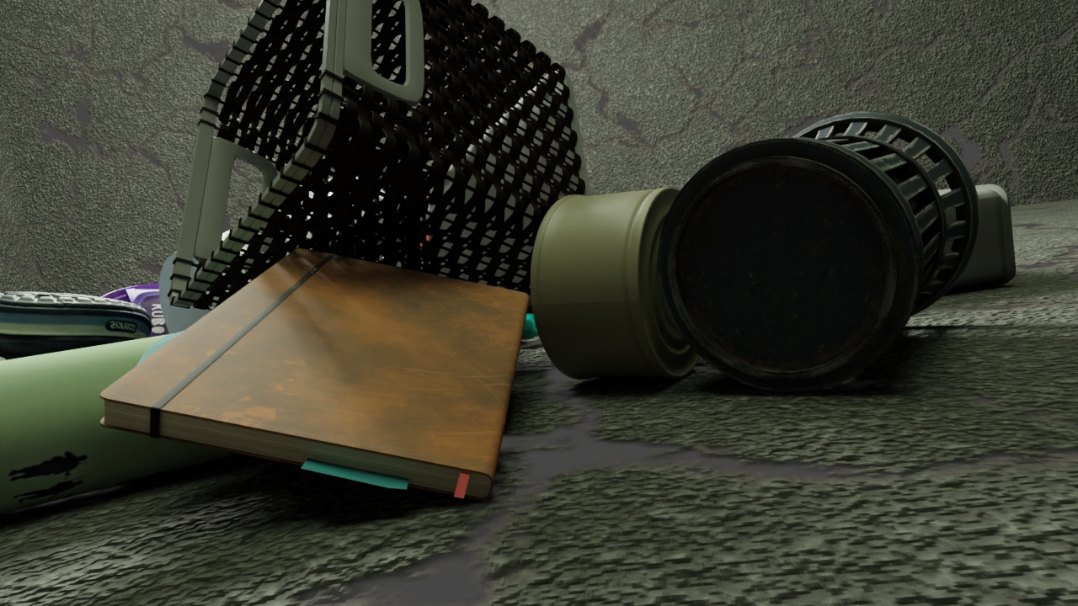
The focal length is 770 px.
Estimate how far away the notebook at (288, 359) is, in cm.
41.1
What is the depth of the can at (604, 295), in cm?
51.7
